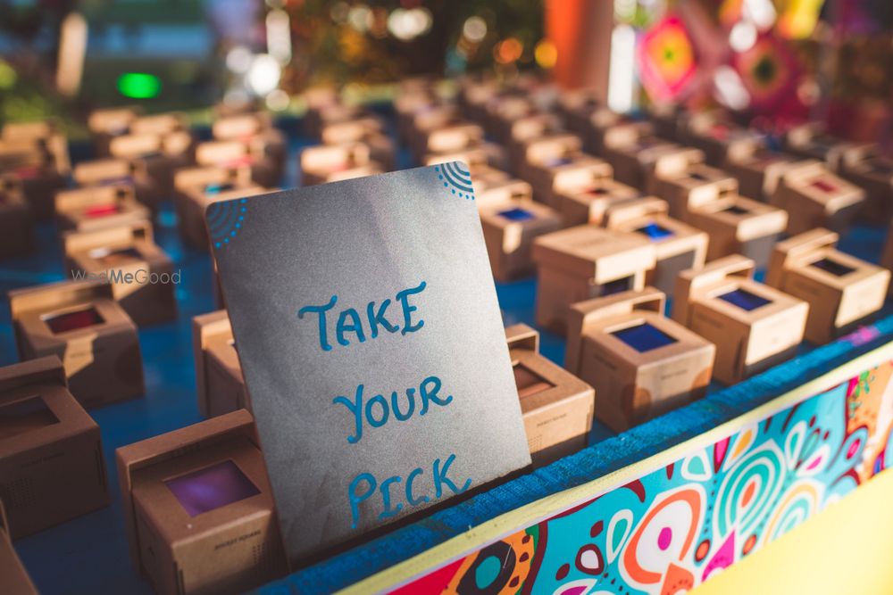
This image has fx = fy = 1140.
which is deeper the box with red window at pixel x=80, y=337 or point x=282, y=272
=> It would be the box with red window at pixel x=80, y=337.
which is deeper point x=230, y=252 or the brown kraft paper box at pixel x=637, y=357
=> It would be the brown kraft paper box at pixel x=637, y=357.
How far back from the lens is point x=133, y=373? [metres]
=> 0.677m or so.
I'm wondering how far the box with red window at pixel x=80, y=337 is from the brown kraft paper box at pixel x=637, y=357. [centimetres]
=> I'd say 31.6cm.
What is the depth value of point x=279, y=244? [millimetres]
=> Roughly 482mm from the viewpoint.
